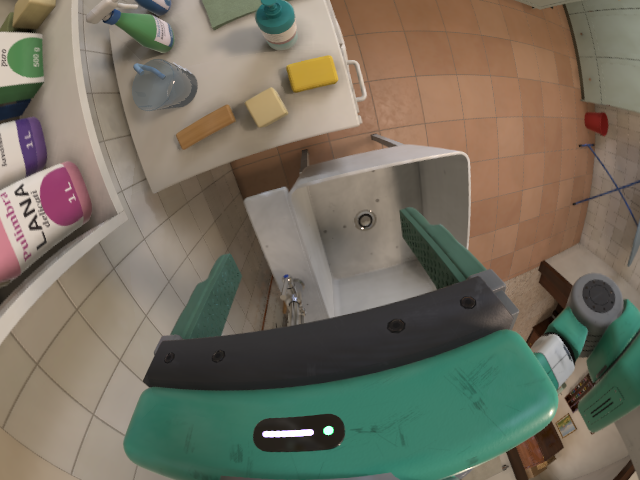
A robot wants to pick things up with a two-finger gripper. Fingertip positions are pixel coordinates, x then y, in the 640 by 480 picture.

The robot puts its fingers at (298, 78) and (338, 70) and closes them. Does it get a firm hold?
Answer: No

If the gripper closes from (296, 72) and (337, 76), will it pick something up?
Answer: No

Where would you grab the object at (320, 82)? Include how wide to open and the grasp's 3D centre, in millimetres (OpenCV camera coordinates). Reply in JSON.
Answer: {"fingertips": [[306, 58], [317, 92]], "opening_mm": 86, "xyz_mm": [-17, -355, 439]}

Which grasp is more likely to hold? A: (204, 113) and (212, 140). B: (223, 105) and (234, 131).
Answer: A

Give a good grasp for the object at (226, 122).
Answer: [[203, 114], [213, 139]]

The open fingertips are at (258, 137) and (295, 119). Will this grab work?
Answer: No

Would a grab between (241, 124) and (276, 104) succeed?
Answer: No

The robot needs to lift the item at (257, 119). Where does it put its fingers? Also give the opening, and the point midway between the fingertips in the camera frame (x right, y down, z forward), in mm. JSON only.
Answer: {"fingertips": [[249, 118], [285, 98]], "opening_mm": 86, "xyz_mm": [-110, -275, 447]}

